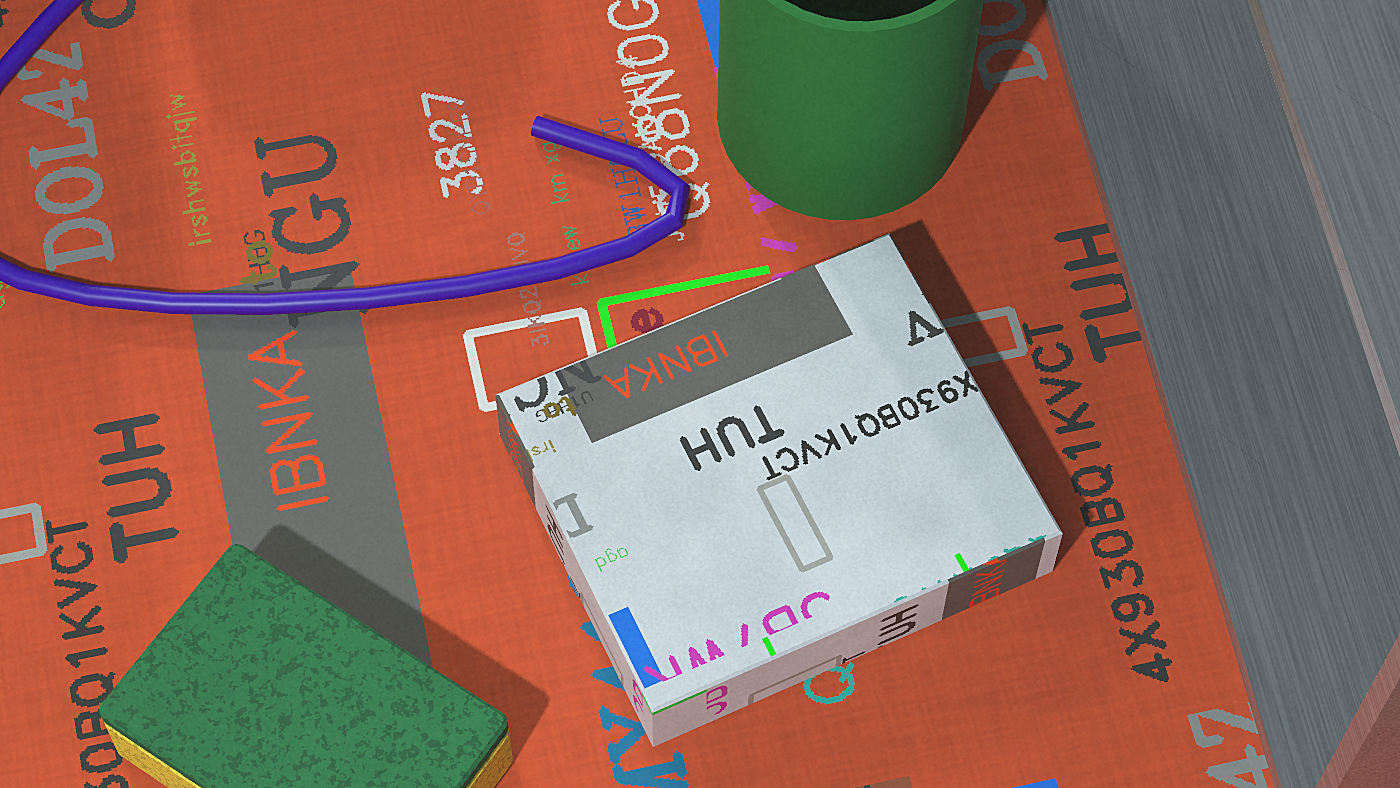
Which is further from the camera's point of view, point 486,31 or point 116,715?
point 486,31

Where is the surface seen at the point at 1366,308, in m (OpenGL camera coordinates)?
(0.139, 0.018, -0.638)

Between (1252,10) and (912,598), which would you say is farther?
(912,598)

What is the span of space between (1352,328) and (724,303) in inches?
6.71

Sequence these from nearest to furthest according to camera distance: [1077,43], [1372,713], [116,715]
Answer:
[1372,713] → [116,715] → [1077,43]

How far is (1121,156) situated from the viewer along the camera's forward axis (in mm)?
850

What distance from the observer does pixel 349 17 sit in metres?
0.88

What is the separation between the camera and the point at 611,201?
85.0cm

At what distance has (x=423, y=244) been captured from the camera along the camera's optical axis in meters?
0.84

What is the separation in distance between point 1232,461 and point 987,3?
0.525ft

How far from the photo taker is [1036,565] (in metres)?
0.79

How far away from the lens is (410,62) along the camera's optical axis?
87.0 cm

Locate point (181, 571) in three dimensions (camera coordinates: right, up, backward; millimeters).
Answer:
(-135, -46, -798)

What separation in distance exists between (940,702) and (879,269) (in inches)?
4.57

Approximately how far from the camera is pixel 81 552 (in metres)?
0.80

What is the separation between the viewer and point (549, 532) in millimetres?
799

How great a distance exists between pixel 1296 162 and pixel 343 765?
314 mm
